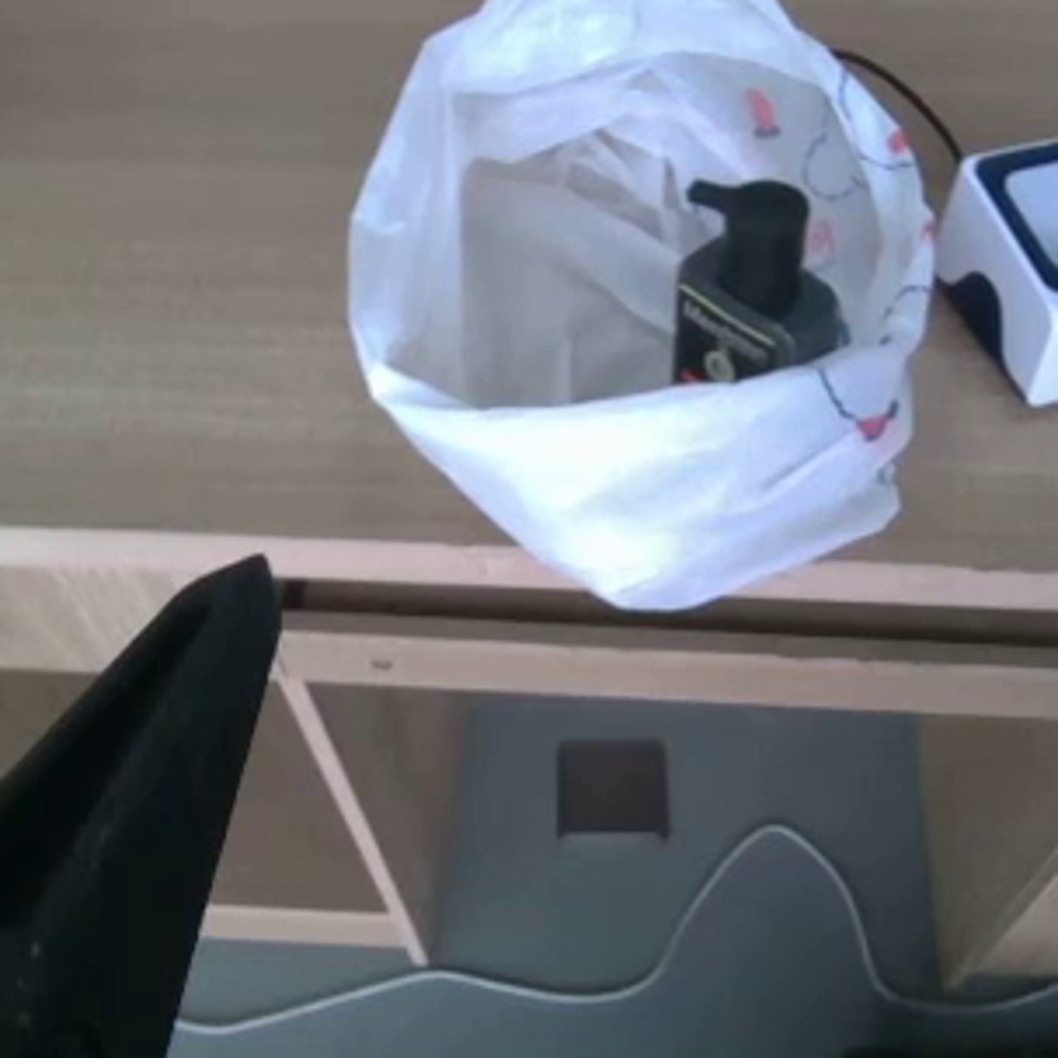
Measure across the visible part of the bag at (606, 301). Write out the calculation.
Real size ≈ 24.1 cm
Edge pixels: (349, 301), (930, 301)
Apparent size = 930 - 349 = 581 px
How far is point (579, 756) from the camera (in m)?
1.24
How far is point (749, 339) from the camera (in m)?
0.45
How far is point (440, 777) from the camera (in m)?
1.12
